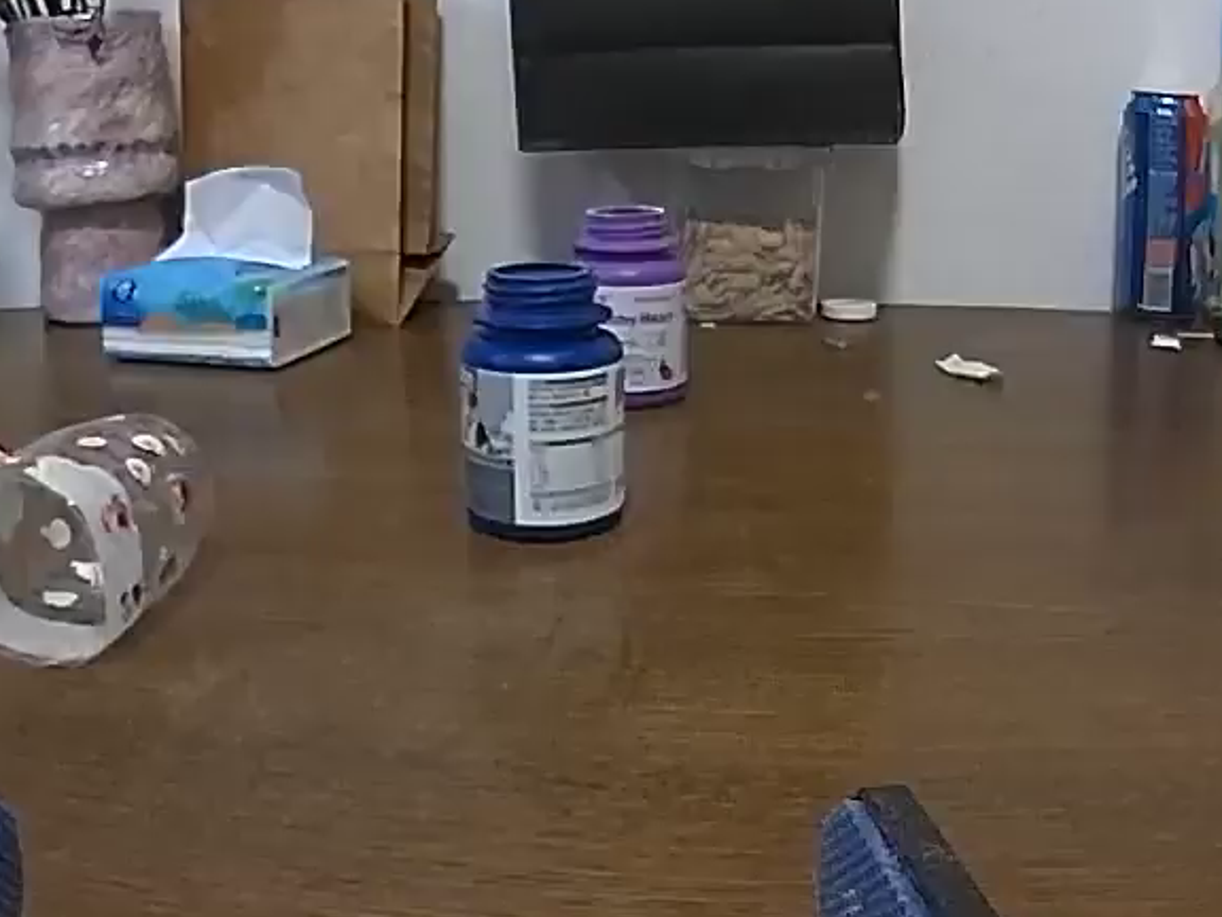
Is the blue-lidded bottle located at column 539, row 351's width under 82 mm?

Yes

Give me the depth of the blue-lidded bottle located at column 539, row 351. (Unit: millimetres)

Roughly 480 mm

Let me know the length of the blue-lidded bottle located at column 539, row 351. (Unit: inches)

Roughly 4.0 in

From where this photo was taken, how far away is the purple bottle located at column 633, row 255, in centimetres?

Roughly 65.7 cm

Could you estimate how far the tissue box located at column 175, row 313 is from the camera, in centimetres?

Roughly 81.2 cm

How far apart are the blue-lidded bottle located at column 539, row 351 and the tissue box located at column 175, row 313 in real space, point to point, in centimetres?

Roughly 39.0 cm

